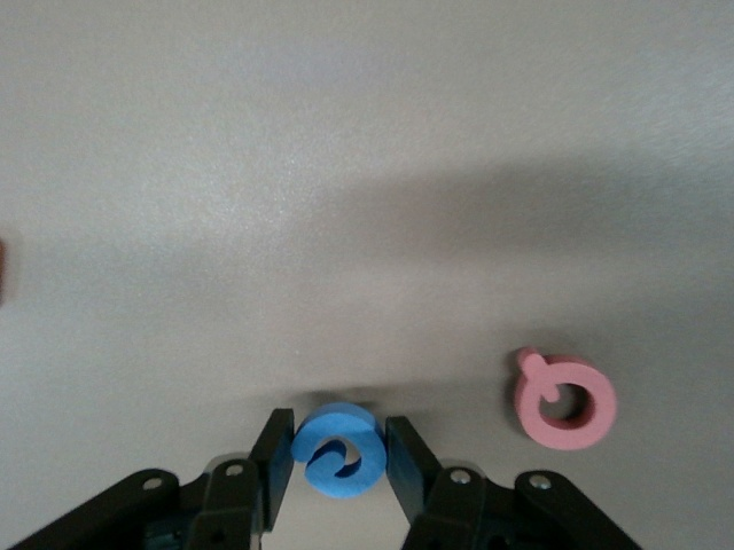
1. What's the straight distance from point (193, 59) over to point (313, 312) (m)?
0.099 metres.
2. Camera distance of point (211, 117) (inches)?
6.2 inches.
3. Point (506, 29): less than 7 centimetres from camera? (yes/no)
No.
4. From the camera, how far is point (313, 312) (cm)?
16.6 centimetres.
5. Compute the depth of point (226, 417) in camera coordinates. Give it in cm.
17.8 centimetres.
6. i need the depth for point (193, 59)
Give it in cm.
15.4 centimetres.
